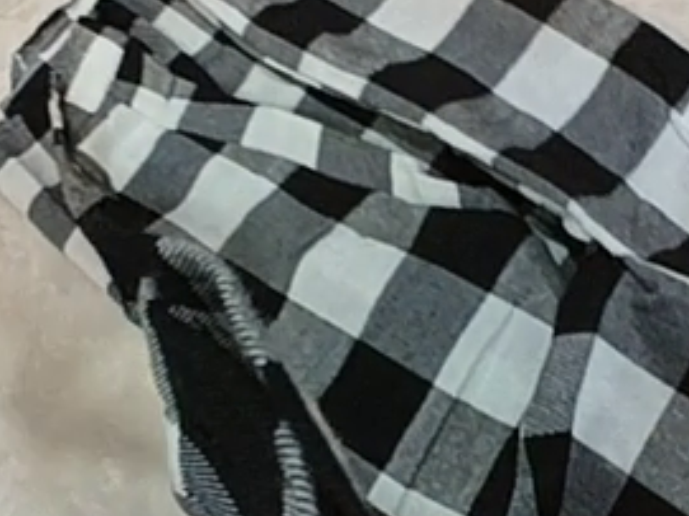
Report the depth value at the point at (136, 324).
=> ~411mm
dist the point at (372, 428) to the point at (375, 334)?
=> ~37mm
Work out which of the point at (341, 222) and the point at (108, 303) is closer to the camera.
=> The point at (341, 222)
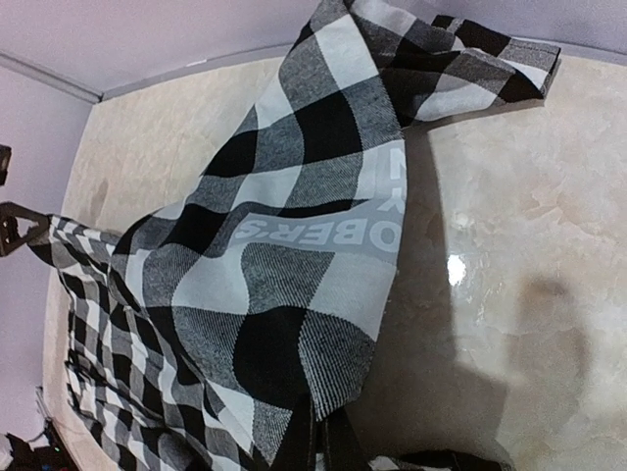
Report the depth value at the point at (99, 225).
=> ~443mm
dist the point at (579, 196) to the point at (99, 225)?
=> ~569mm
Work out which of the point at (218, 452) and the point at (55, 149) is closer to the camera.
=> The point at (218, 452)
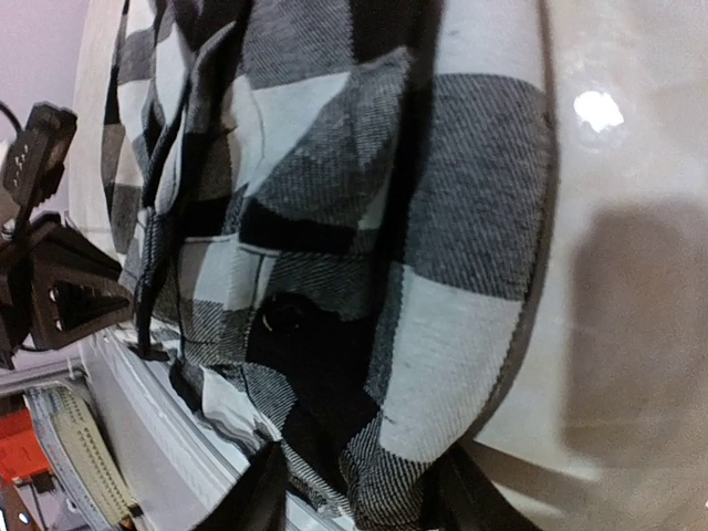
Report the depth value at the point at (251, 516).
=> ~61mm
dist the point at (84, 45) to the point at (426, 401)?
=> ~635mm
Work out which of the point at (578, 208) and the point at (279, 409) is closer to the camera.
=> The point at (578, 208)
